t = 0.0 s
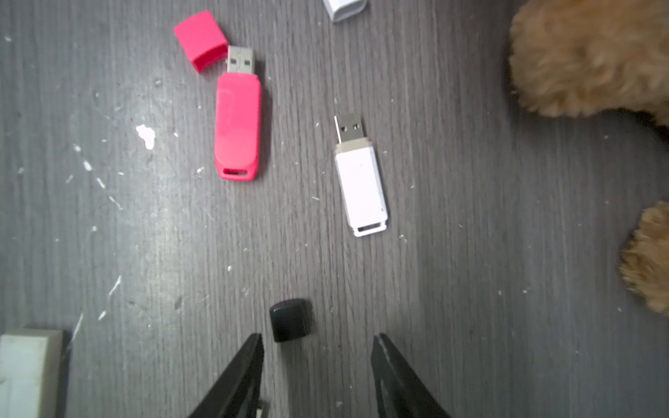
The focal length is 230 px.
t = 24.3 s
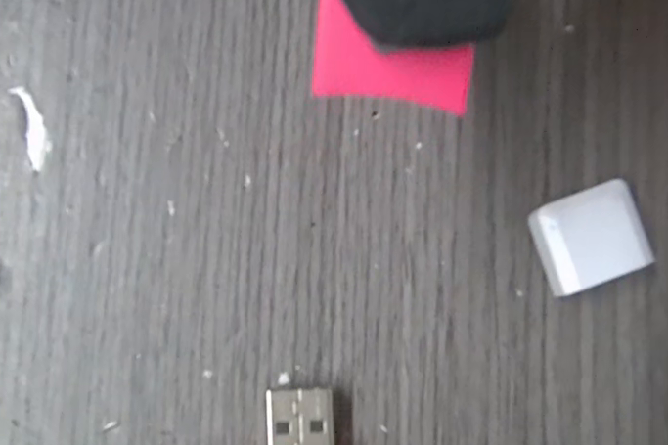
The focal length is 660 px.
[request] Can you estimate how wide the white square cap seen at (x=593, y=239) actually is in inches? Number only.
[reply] 0.8
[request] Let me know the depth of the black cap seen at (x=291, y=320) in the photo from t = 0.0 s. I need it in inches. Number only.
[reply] 4.2
